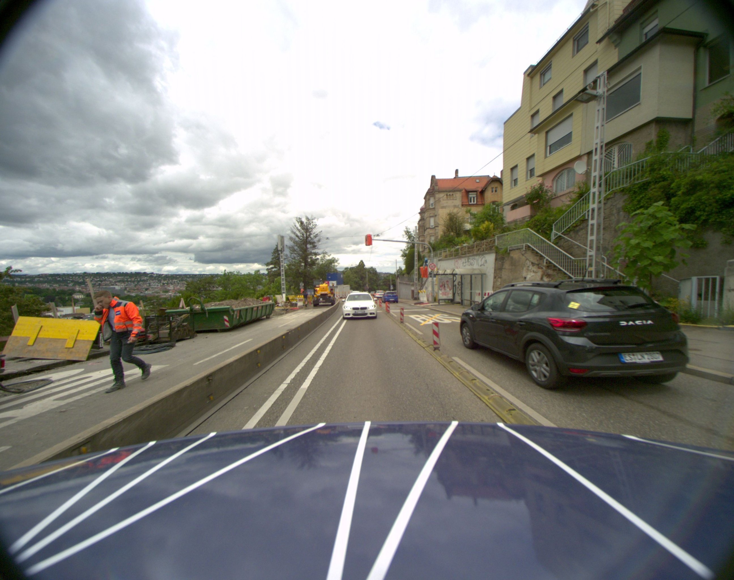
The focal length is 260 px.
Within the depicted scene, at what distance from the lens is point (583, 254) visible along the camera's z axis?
12451mm

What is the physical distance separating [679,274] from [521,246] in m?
6.19

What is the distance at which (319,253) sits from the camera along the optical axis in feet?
174

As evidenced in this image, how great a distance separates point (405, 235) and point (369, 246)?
57.2 metres

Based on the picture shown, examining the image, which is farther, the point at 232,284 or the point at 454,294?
the point at 232,284

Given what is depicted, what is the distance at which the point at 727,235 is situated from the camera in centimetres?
778

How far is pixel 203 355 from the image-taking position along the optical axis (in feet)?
24.2

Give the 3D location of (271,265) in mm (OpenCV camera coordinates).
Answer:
(-19356, -5477, 51470)

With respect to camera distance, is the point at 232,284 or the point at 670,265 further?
the point at 232,284

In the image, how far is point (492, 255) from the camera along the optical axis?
17.1 metres

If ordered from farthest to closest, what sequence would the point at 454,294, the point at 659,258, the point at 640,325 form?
the point at 454,294 > the point at 659,258 > the point at 640,325

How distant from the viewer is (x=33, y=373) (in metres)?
5.88

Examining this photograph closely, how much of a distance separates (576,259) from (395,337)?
1058cm

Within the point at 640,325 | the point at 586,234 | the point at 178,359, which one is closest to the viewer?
the point at 640,325

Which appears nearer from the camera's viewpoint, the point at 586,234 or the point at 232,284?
the point at 586,234

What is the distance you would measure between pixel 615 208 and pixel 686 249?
481 cm

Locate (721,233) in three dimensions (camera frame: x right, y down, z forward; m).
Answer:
(10.97, -1.84, 8.01)

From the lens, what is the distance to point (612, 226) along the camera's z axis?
440 inches

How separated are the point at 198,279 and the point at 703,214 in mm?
85386

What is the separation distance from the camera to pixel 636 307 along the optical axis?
283 cm

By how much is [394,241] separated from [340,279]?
3611cm

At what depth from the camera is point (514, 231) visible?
16.8 metres

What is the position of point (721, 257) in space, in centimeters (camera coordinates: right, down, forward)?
(1097, -110, 800)
